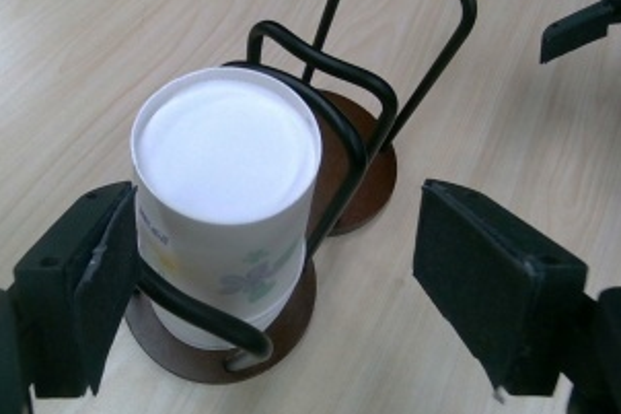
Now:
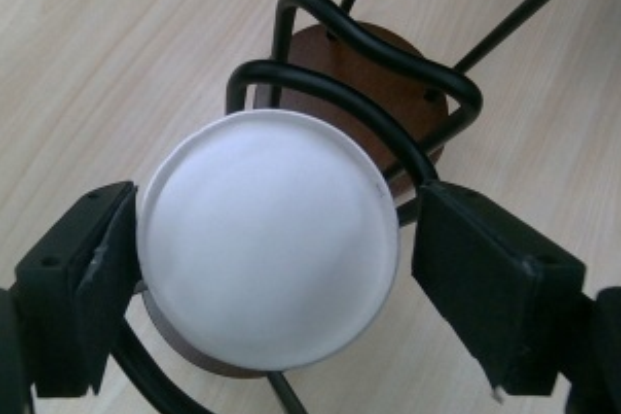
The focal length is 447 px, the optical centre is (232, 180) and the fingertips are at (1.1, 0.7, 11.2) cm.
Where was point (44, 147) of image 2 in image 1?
[46, 174]
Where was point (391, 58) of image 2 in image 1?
[333, 66]
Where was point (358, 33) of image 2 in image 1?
[310, 51]
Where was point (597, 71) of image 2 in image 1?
[519, 138]
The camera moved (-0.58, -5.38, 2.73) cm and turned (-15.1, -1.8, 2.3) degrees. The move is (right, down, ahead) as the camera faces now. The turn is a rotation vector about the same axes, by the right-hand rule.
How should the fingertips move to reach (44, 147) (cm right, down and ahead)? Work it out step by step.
In image 1: (46, 174)
Lens distortion: small
Corrected for the turn = (46, 174) rotated by (15.1, 1.8, -2.3) degrees = (53, 61)
Parallax in y = 61 − 147 = -86 px
Pixels from centre = 61 − 180 = -119 px
Depth = (focal length × move down − pixels from centre × move ahead) / parallax = (447 × (-5.38) − (-119) × 2.73) / (-86) = (-2404.86 − (-324.87)) / (-86) = -2079.99 / (-86) = 24.2 cm
Right of the camera = (x − centre x) × depth / focal length = (44 − 232) × 24.2 / 447 = -10.2 cm
Down from the camera = (y − centre y) × depth / focal length = (147 − 180) × 24.2 / 447 = -1.8 cm
From the fingertips = (right, down, depth) − fingertips = (-10.2, -1.8, 24.2) − (1.1, 0.7, 11.2) = (-11.3, -2.5, 13.0) cm
Would the fingertips close on that exact spot? no
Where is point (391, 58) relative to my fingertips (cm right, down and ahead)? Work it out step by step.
In image 1: (333, 66)
Lens distortion: small
Corrected for the turn = (333, 66) rotated by (15.1, 1.8, -2.3) degrees = (353, -79)
Parallax in y = -79 − 58 = -137 px
Pixels from centre = -79 − 180 = -259 px
Depth = (focal length × move down − pixels from centre × move ahead) / parallax = (447 × (-5.38) − (-259) × 2.73) / (-137) = (-2404.86 − (-707.07)) / (-137) = -1697.79 / (-137) = 12.4 cm
Right of the camera = (x − centre x) × depth / focal length = (391 − 232) × 12.4 / 447 = 4.4 cm
Down from the camera = (y − centre y) × depth / focal length = (58 − 180) × 12.4 / 447 = -3.4 cm
From the fingertips = (right, down, depth) − fingertips = (4.4, -3.4, 12.4) − (1.1, 0.7, 11.2) = (3.3, -4.1, 1.2) cm
Would the fingertips close on that exact spot? no
